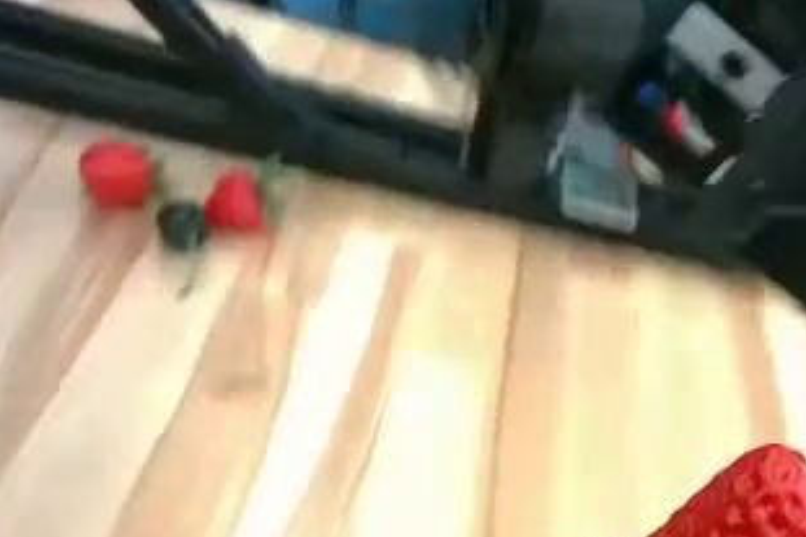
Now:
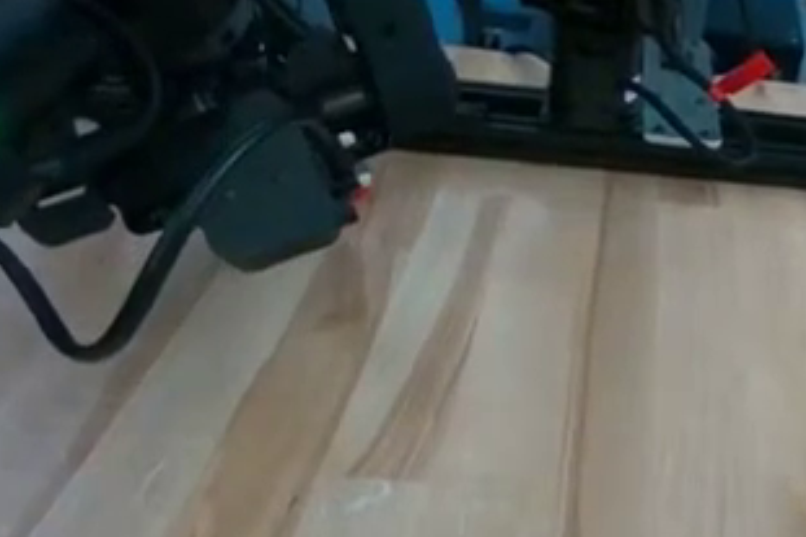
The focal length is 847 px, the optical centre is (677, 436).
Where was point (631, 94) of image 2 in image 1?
[554, 153]
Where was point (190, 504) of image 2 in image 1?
out of view
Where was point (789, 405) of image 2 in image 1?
hidden
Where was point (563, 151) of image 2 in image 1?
[479, 207]
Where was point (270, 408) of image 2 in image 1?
[168, 498]
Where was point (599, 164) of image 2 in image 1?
[514, 225]
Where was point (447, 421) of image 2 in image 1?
[353, 526]
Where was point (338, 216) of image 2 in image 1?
moved
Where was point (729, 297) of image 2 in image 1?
[631, 399]
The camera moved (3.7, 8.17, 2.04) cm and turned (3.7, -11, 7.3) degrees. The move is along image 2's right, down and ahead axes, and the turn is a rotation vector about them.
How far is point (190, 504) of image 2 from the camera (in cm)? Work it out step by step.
Same point in image 1: out of view, so can't triangulate
Depth by eye ≈ 30.8 cm
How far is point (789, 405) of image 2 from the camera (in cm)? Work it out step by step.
Same point in image 1: hidden, so can't triangulate
Depth by eye ≈ 38.9 cm
